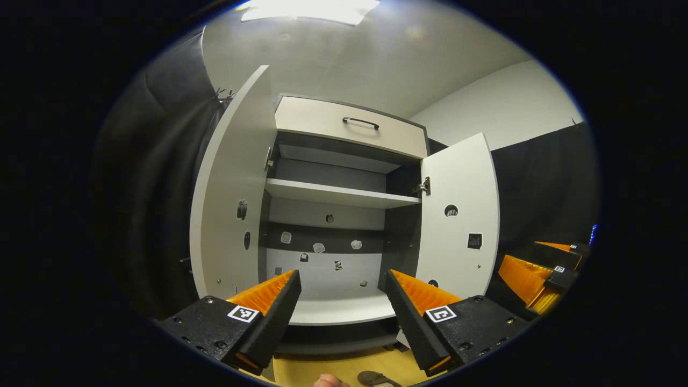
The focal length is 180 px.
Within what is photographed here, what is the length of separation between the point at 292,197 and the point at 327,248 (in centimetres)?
27.4

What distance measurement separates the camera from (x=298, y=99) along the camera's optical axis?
0.46 meters

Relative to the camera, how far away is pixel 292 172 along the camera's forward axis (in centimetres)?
70.4

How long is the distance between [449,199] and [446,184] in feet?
0.17

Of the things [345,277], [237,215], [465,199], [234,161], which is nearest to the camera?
[234,161]

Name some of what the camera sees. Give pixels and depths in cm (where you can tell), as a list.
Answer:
- floor (344, 365)
- cabinet (344, 196)
- bottom shelf (344, 309): 48.7 cm

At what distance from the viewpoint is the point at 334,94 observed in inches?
73.17

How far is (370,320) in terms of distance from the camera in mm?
416

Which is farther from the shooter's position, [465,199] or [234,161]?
[465,199]

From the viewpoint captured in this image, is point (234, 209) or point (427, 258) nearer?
point (234, 209)

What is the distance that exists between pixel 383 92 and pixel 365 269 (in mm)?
2173

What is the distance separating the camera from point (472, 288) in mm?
264

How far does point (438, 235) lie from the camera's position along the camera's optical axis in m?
0.43

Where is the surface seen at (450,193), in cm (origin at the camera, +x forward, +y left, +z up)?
(41.6, -29.5, 0.6)

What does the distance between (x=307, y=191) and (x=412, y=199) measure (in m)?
0.34

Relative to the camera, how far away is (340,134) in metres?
0.48

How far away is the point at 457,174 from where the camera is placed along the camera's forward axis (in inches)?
15.46

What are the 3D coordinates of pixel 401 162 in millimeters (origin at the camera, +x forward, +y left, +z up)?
(597, -209, 141)
